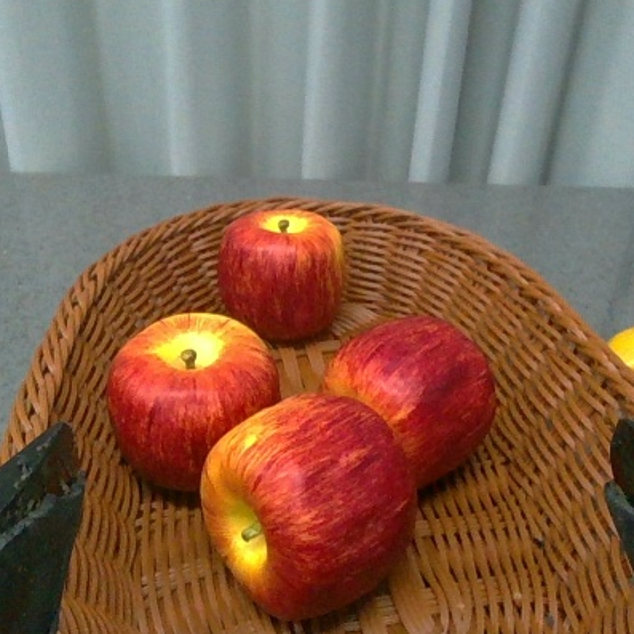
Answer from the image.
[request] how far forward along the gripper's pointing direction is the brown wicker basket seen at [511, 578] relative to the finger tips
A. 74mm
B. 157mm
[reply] A.
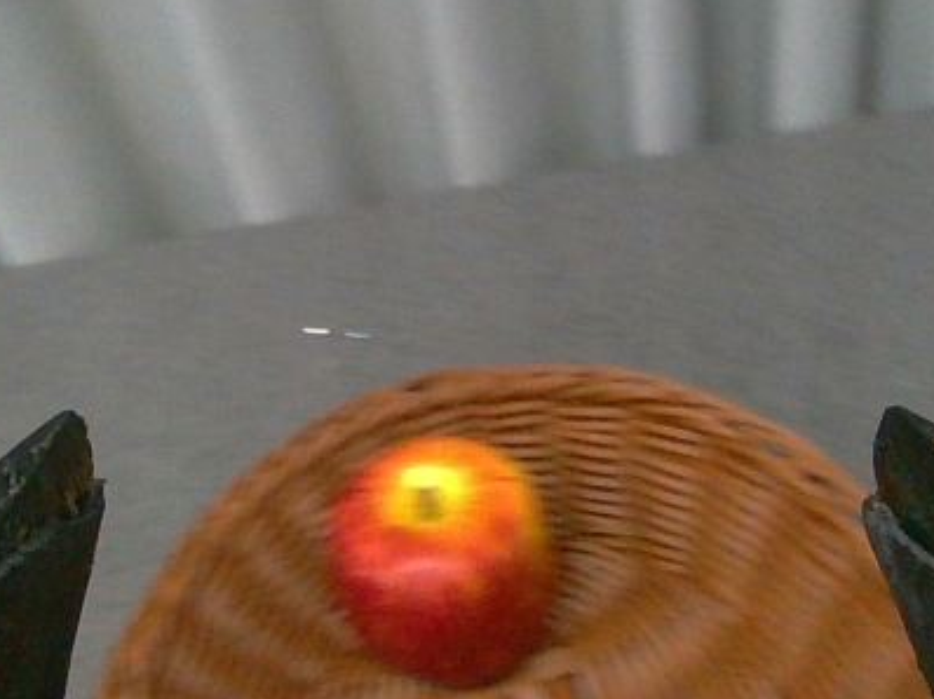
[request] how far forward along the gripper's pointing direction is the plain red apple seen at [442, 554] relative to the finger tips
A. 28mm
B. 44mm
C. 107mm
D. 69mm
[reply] C.
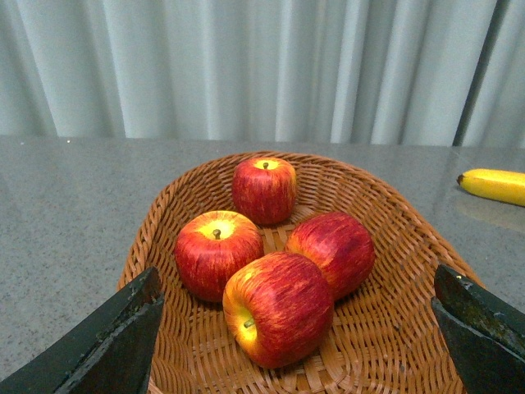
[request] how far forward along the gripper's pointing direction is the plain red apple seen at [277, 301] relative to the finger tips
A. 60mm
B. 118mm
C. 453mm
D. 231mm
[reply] A.
